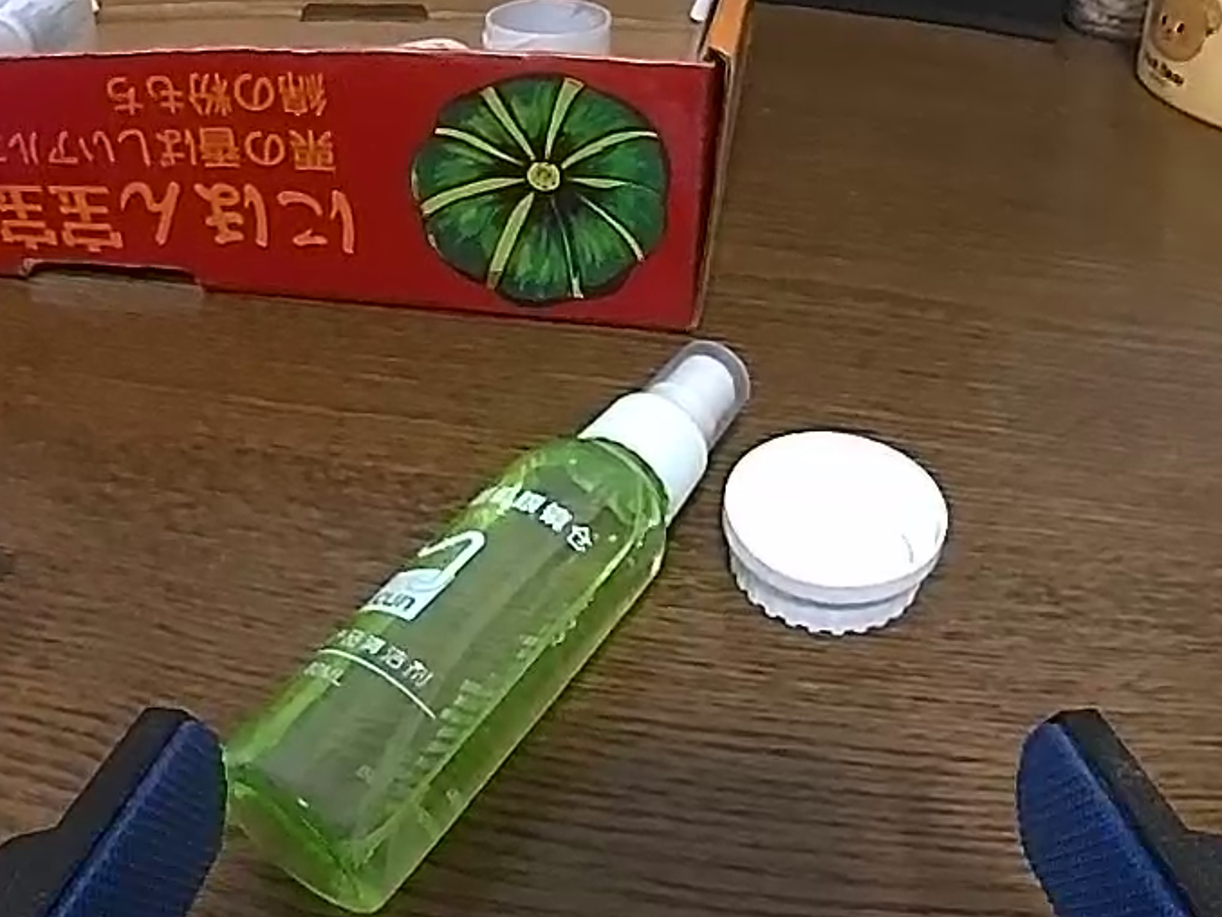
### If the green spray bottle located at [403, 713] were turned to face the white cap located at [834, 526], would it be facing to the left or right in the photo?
right

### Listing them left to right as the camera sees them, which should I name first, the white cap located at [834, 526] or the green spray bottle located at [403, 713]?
the green spray bottle

